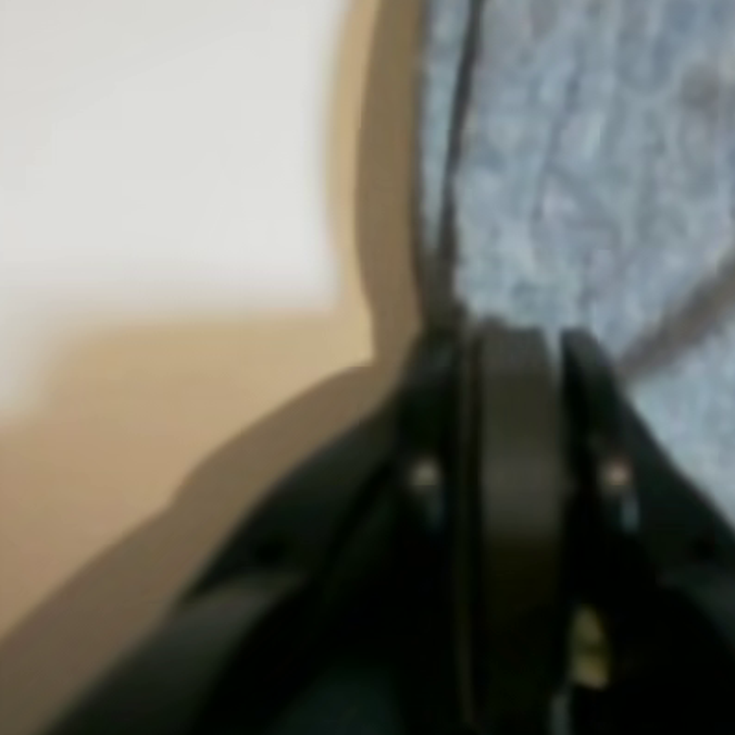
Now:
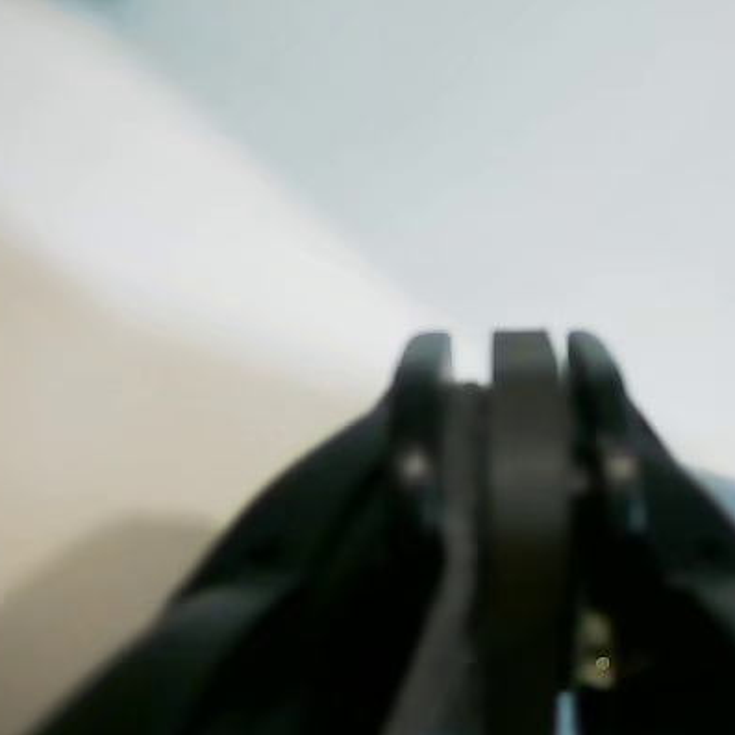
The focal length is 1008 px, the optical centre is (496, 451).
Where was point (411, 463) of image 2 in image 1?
on the gripper
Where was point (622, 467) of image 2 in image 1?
on the gripper
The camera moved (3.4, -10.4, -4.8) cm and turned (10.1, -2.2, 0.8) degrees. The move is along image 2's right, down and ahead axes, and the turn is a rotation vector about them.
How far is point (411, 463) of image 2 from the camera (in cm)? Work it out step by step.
Same point in image 1: it moves with the camera, so can't triangulate
Depth by eye ≈ 10.0 cm
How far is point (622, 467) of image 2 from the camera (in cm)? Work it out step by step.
Same point in image 1: it moves with the camera, so can't triangulate
Depth by eye ≈ 9.8 cm
